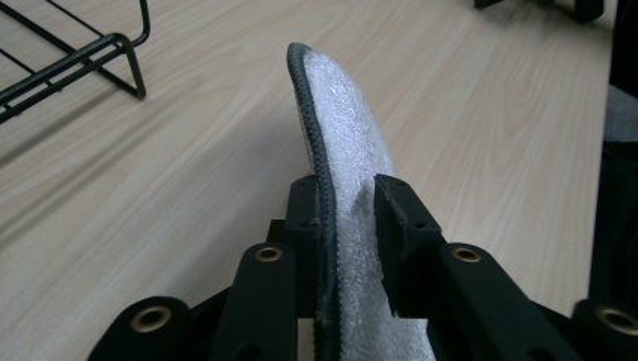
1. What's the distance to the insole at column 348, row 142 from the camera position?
Around 12.5 centimeters.
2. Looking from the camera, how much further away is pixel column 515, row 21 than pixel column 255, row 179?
Looks like 14.7 centimeters.
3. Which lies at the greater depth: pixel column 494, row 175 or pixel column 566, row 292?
Pixel column 494, row 175, by depth.
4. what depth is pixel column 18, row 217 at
About 14.1 centimeters from the camera.
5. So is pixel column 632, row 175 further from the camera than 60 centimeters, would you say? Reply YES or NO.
NO.
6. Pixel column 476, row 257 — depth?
It's about 6.9 centimeters away.
